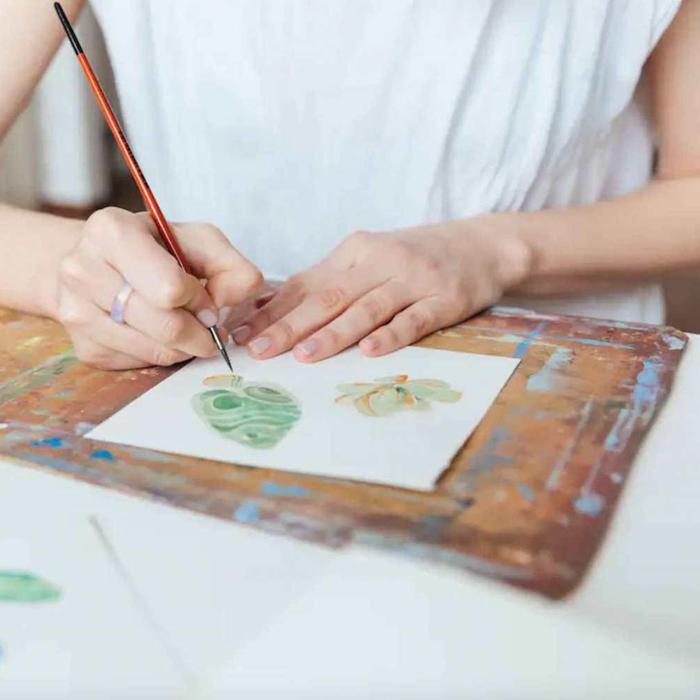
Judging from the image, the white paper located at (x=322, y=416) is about 0.211 metres long.
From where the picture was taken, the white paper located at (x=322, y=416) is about 0.665 metres away.
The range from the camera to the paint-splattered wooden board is 0.695 metres.
